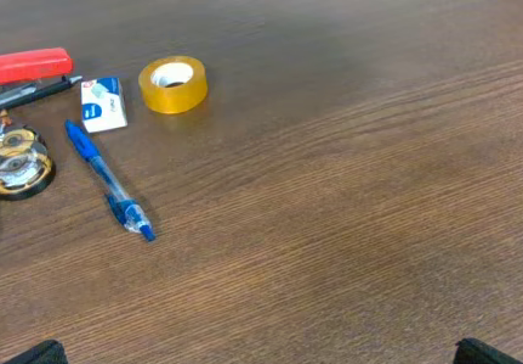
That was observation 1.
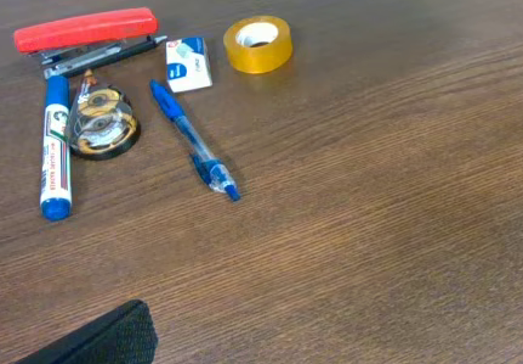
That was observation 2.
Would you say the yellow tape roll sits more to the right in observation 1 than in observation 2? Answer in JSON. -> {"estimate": "no"}
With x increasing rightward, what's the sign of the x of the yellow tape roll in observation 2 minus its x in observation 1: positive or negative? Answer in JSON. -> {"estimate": "positive"}
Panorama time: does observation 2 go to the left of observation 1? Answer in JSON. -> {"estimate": "yes"}
